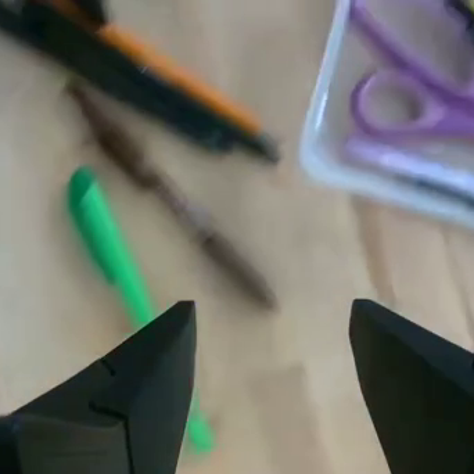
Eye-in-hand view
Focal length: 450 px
**Is the glossy green marker located at x=122, y=279 to the right or left of the gripper in the image?**
Left.

**Based on the image, should the gripper go right or left to steer clear of the thin brown pen located at x=176, y=208?**
Right.

